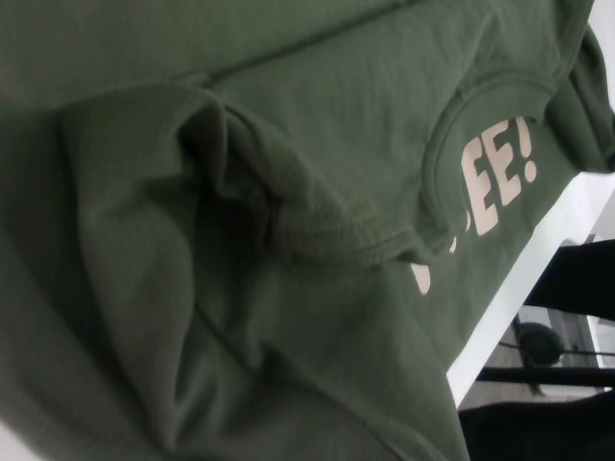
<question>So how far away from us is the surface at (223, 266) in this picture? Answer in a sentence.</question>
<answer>The surface at (223, 266) sits about 24.1 cm away.</answer>
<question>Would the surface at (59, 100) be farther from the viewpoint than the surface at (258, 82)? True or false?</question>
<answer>false</answer>
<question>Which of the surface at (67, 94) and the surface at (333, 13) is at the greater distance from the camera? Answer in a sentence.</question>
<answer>It's the surface at (333, 13).</answer>
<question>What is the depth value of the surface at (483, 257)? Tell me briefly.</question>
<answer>Approximately 40.9 cm.</answer>
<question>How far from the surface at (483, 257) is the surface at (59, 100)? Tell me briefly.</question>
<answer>approx 29.2 cm</answer>
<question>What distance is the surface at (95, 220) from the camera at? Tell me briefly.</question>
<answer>About 19.9 cm.</answer>
